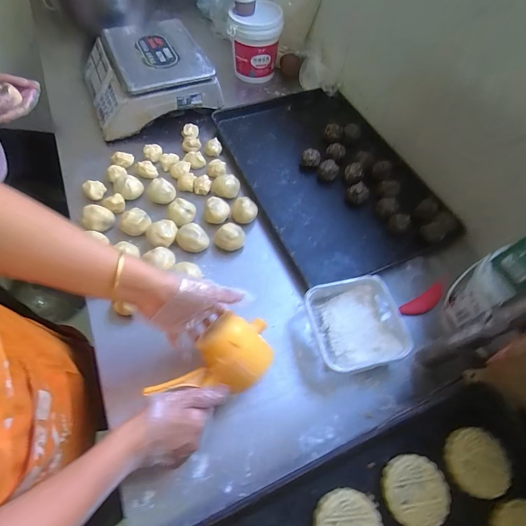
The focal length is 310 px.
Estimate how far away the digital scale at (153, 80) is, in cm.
85.4
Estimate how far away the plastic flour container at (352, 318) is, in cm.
56.2
